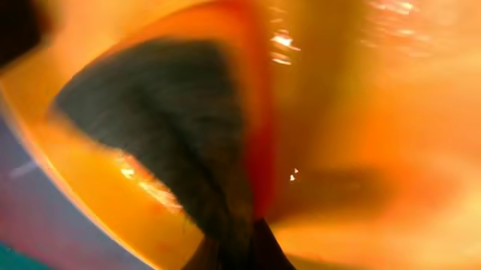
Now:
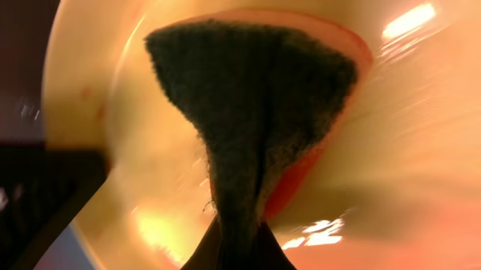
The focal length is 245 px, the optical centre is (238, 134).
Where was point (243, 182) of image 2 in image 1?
moved
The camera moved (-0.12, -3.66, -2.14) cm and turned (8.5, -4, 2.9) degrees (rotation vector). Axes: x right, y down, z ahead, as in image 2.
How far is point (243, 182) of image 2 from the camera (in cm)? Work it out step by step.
Match in image 1: it moved, so can't triangulate
Depth ≈ 7.2 cm
